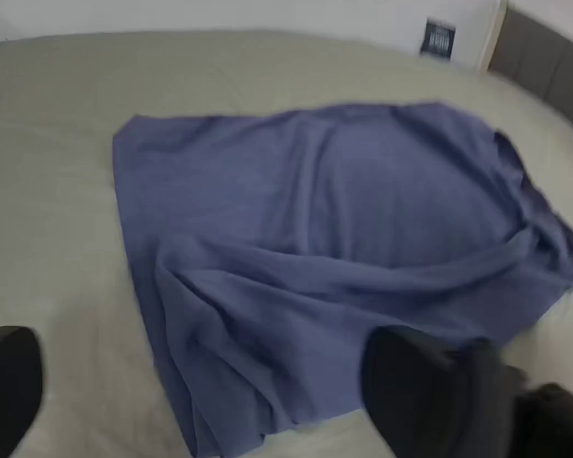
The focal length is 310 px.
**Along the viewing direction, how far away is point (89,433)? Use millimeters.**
149 mm

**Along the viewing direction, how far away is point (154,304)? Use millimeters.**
224 mm

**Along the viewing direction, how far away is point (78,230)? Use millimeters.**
243 mm

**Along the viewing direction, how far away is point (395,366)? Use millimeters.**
86 mm

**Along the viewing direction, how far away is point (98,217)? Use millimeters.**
261 mm

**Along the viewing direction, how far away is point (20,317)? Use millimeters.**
174 mm

